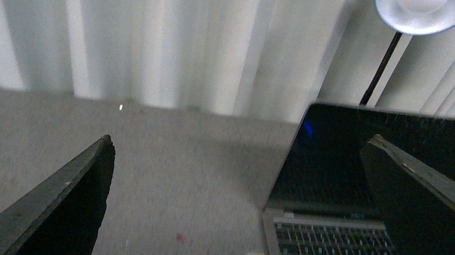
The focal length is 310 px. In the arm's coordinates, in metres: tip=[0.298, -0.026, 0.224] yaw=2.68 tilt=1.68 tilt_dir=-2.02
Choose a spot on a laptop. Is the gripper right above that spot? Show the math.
Laptop: at (322, 215)
Going straight down, the gripper lands: below the picture
Offset right in the picture ~ 0.207 m
Offset up in the picture ~ 0.249 m
Picture right, in the arm's axes = (cos(yaw), sin(yaw)) = (cos(2.68), sin(2.68)) = (-0.895, 0.445)
Picture up, in the arm's axes = (-sin(yaw), cos(yaw)) = (-0.445, -0.895)
Move = offset right * picture right + offset up * picture up = 0.207 * (-0.895, 0.445) + 0.249 * (-0.445, -0.895) = (-0.296, -0.131) m
Target = tip + move = (0.298, -0.026) + (-0.296, -0.131) = (0.002, -0.157) m
Length of the move = sqrt((-0.296)**2 + (-0.131)**2) = 0.324 m
Lined up (within 0.02 m)? 0.324 >= 0.02, so no
